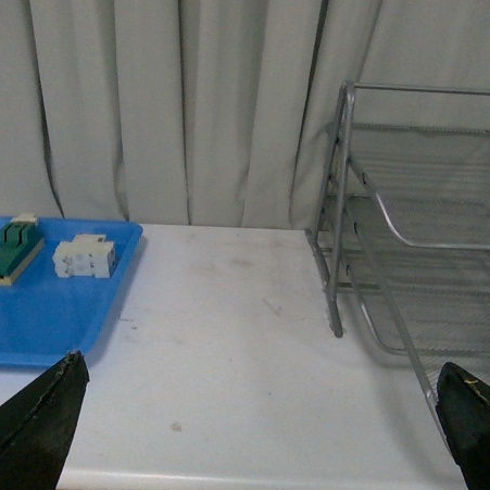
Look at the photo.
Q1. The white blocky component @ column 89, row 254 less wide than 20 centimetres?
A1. yes

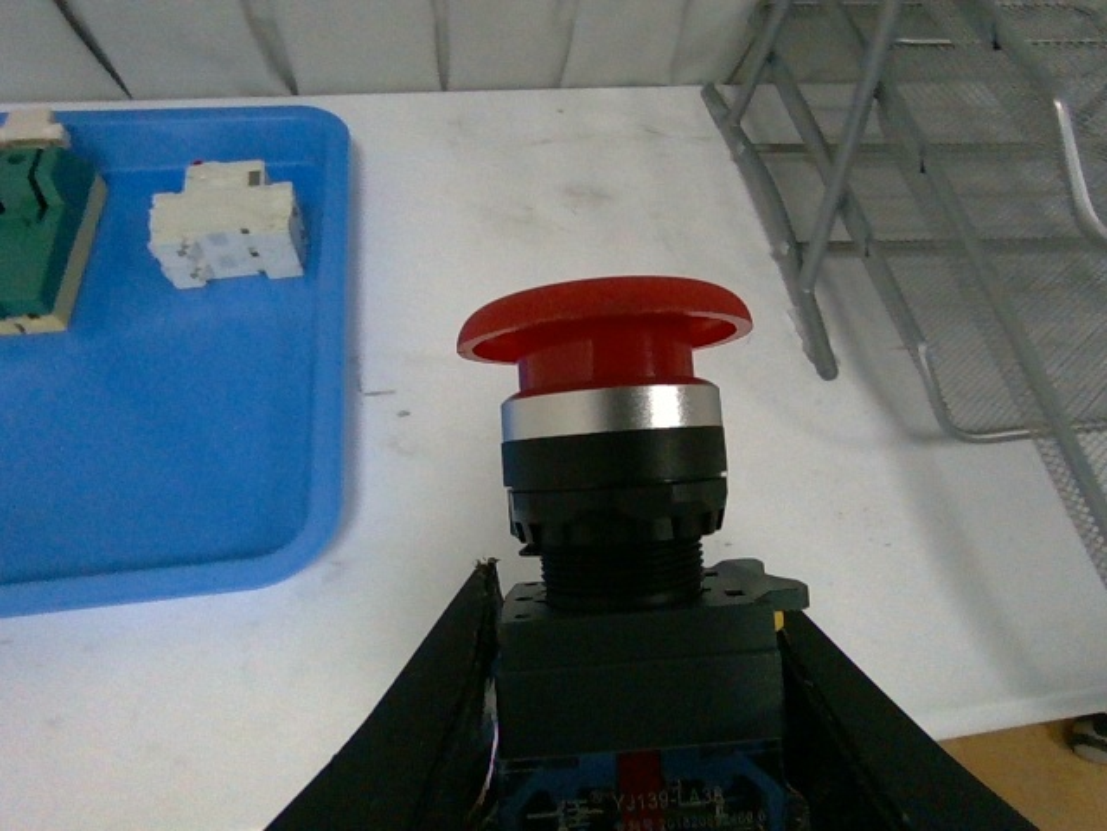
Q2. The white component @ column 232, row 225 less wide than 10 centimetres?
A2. yes

